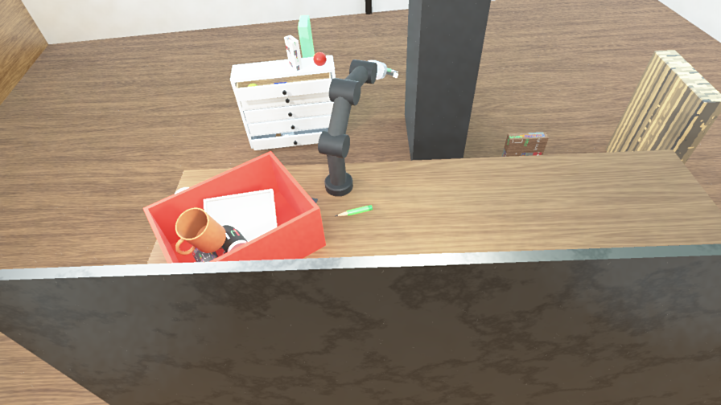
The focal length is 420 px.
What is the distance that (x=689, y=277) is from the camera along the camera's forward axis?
2.184 feet

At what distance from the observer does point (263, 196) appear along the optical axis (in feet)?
4.148

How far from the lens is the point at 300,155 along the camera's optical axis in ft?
9.096

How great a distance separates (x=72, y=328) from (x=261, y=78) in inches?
77.14

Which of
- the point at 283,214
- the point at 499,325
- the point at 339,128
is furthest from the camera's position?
the point at 283,214

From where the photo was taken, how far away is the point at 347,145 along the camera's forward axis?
130.7cm

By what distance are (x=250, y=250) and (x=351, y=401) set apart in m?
0.467

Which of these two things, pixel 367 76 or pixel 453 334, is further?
pixel 367 76

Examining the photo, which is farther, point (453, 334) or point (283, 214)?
point (283, 214)

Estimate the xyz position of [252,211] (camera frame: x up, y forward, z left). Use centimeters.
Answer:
(-2.7, 124.7, 31.9)

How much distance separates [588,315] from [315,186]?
0.936 meters

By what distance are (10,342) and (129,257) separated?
609 mm

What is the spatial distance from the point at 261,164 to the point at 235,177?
0.092 m

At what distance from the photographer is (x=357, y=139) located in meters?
2.857

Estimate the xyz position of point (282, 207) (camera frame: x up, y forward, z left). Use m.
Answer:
(-0.017, 1.392, 0.256)

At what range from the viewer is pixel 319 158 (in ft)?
8.996

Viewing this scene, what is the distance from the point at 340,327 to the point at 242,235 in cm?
53.3

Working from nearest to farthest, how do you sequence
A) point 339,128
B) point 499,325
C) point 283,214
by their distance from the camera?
point 499,325
point 339,128
point 283,214

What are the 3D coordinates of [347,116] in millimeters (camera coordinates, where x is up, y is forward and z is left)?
(264, 1289, 40)

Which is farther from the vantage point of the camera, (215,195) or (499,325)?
(215,195)

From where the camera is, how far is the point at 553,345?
2.785 ft

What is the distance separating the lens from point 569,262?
631 millimetres

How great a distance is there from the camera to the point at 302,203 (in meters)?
1.252
